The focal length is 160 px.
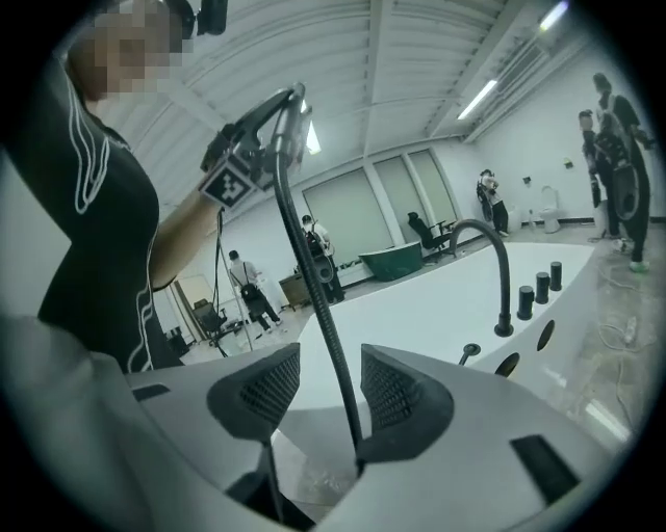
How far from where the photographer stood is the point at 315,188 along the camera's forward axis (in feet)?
11.316

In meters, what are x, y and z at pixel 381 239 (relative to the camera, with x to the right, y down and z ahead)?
(1.181, -0.665, 3.512)

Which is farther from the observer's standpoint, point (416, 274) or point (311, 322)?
point (416, 274)

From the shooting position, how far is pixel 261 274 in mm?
3687

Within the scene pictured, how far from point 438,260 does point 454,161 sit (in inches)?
103.19

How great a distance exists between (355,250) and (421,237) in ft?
4.961

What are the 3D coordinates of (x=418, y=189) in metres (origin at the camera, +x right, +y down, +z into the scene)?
(2.063, -1.837, 3.161)

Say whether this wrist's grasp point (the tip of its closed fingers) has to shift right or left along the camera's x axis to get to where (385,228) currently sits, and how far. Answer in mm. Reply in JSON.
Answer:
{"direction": "right", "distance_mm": 1283}

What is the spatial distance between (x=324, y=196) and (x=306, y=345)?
3458 mm

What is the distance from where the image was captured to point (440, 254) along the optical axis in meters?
3.108

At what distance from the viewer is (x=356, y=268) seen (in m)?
3.619

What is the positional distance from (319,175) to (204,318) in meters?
4.343

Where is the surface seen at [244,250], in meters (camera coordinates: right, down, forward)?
(-2.184, -0.436, 3.671)

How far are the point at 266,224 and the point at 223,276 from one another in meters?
1.906

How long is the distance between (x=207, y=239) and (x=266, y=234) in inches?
75.59

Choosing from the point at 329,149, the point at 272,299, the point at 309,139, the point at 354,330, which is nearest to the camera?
the point at 354,330

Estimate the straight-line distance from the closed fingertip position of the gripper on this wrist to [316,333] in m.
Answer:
0.692

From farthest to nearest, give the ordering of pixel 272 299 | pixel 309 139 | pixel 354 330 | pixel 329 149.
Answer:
pixel 272 299
pixel 329 149
pixel 309 139
pixel 354 330

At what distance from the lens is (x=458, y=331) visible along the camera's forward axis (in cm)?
43.6

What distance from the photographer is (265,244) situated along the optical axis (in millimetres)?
3617

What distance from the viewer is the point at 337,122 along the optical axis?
1.999m

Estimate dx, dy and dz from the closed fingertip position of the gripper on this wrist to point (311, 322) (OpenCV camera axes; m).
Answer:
(-0.100, 0.259, 0.758)

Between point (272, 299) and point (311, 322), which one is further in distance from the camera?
point (272, 299)

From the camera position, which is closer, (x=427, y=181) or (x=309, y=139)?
(x=309, y=139)

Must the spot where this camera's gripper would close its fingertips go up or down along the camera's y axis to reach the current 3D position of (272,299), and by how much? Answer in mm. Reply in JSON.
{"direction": "down", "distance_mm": 744}

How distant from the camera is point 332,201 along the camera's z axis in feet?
11.375

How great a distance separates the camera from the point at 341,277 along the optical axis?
3.684 m
